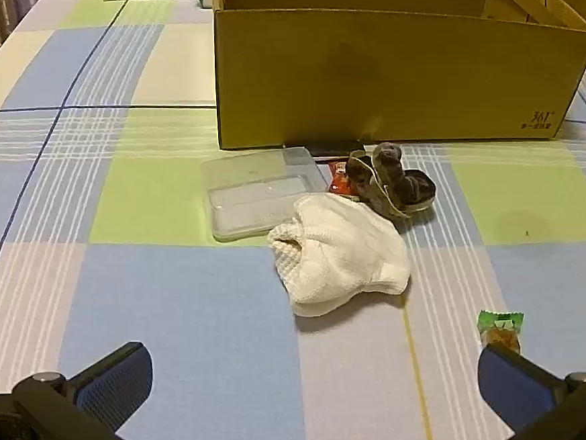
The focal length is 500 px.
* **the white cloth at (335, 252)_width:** 86 mm
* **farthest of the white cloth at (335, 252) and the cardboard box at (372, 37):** The cardboard box
